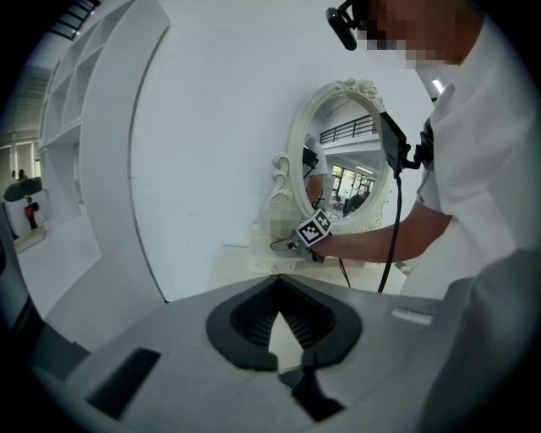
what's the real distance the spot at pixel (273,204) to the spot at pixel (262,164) ~161 mm.
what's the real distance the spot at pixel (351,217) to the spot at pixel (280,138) ~530 mm.
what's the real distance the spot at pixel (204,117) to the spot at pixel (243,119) ~158 mm.
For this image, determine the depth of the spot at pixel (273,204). ~491 mm.
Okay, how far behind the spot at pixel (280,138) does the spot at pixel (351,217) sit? ~182 mm.
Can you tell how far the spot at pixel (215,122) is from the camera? ~403 mm.
